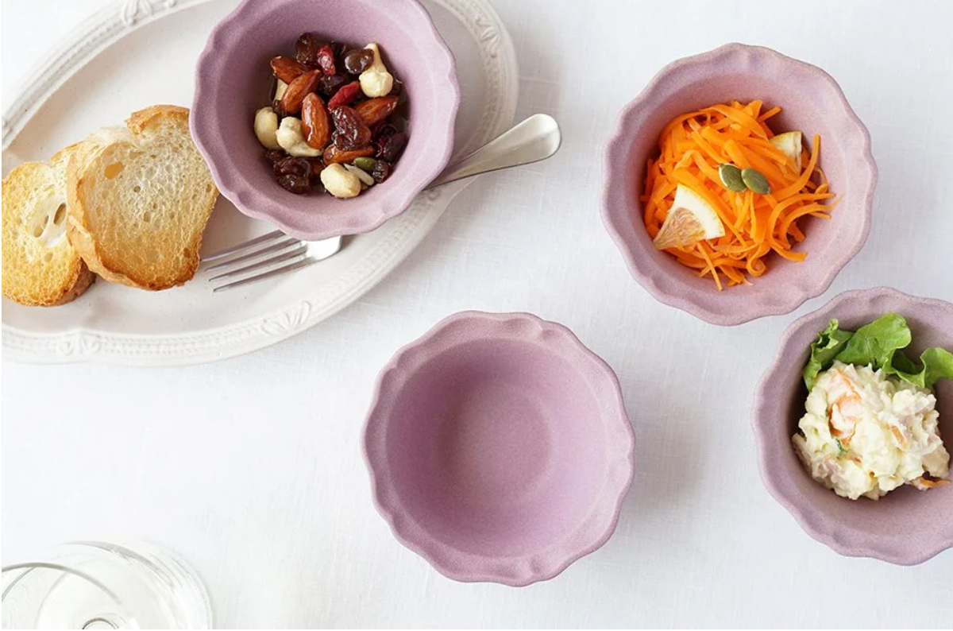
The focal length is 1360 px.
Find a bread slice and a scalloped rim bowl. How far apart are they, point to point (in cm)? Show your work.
Bread slice: pixel (141, 200), depth ≈ 63.9 cm
Scalloped rim bowl: pixel (799, 113), depth ≈ 60.2 cm
Offset in the image plane ≈ 30.3 cm
Depth offset = 63.9 − 60.2 = 3.7 cm
Straight-line distance = √(offset in the image plane² + depth offset²) = √(30.3² + 3.7²) = 30.5 cm
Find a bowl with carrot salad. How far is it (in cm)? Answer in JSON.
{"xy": [738, 183], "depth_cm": 58.5}
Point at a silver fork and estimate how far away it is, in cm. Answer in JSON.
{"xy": [314, 252], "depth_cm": 63.8}
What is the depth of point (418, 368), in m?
0.611
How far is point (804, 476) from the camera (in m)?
0.599
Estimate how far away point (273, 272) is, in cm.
63.9
